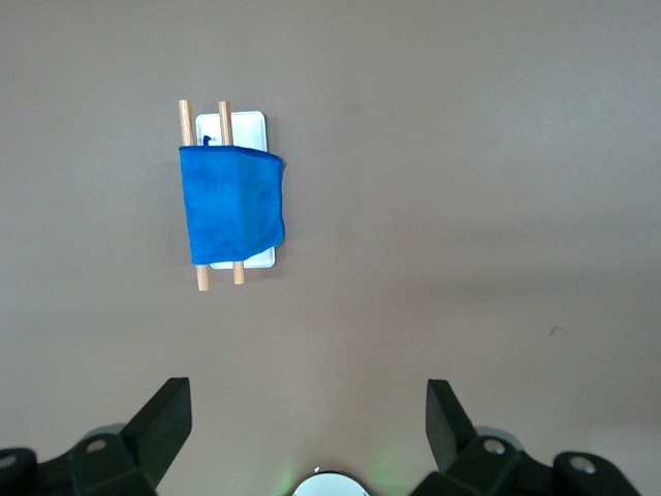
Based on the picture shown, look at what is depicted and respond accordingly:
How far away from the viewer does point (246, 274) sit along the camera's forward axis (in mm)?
655

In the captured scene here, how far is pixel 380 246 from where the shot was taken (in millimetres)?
636

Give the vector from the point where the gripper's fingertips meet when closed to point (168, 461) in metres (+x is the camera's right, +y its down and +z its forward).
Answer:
(-0.044, 0.006, -0.034)

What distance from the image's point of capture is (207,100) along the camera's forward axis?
0.611 metres

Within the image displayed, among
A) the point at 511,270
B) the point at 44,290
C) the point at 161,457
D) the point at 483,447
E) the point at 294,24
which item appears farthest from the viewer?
the point at 44,290

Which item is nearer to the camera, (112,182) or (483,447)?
(483,447)

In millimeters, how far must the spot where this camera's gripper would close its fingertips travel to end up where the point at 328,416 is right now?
571

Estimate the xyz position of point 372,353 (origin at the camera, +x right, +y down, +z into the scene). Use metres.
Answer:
(0.064, 0.169, 0.667)

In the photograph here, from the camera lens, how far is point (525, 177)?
1.988 ft

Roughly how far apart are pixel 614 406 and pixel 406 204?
0.487m

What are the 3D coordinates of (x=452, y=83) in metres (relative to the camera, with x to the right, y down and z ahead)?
(0.176, -0.250, 0.589)

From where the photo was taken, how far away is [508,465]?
97 millimetres

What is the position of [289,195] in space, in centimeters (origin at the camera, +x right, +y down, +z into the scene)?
(-6.9, -8.9, 63.1)

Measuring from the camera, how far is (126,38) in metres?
0.601

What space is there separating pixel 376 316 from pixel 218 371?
288 millimetres

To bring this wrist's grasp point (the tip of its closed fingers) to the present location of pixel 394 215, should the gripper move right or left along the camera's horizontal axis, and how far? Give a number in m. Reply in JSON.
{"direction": "right", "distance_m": 0.105}

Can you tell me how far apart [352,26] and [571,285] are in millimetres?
521

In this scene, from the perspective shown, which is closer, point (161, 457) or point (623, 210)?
point (161, 457)

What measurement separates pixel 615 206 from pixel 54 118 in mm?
883

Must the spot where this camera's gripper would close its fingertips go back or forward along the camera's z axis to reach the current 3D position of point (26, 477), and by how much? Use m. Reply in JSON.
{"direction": "back", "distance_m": 0.068}

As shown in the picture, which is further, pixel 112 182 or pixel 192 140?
pixel 112 182

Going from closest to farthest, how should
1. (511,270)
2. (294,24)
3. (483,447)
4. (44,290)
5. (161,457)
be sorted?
(483,447)
(161,457)
(294,24)
(511,270)
(44,290)

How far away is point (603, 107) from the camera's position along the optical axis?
1.915 ft

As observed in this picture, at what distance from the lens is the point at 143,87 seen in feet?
2.008

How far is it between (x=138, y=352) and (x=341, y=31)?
61.6 cm

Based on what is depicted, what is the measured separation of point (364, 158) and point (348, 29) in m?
0.187

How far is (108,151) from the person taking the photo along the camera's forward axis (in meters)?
0.631
